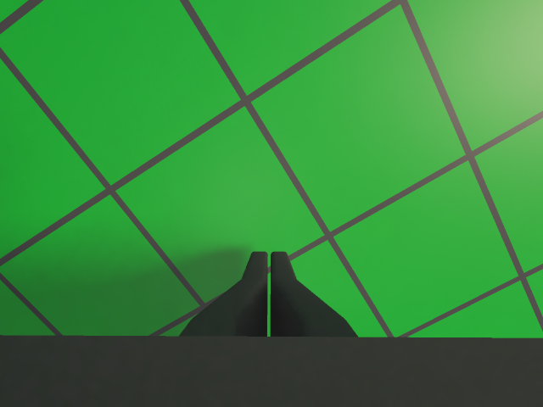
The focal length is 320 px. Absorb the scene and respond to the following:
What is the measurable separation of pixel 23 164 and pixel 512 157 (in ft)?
0.55

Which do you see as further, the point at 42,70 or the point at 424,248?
the point at 424,248

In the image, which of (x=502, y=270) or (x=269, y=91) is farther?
(x=502, y=270)

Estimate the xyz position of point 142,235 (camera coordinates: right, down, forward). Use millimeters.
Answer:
(-47, 11, 116)

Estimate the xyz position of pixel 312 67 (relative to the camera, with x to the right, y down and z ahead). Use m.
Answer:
(0.013, -0.043, 0.101)

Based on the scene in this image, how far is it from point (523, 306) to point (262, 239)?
0.356ft

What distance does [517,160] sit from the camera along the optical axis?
11.2 centimetres

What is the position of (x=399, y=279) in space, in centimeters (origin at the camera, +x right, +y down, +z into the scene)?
(4.9, 2.9, 12.5)

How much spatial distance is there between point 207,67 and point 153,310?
9.1cm

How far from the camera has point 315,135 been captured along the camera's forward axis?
0.11 metres

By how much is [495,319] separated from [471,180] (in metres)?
0.06

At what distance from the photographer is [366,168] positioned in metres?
0.11

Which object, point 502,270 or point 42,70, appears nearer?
point 42,70

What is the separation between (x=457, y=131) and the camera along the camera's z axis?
4.27 inches

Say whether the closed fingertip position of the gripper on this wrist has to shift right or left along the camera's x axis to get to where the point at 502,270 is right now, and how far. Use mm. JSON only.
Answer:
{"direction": "right", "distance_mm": 90}

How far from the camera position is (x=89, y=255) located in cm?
11.8

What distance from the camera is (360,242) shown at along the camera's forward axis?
120 mm

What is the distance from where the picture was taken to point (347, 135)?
0.11m

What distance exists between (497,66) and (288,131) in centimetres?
6.9

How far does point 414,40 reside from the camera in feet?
0.33

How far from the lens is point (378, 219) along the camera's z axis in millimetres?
117

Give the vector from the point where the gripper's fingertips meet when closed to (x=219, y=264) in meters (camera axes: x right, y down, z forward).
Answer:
(-0.019, -0.004, 0.011)

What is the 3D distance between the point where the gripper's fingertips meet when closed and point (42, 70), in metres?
0.10
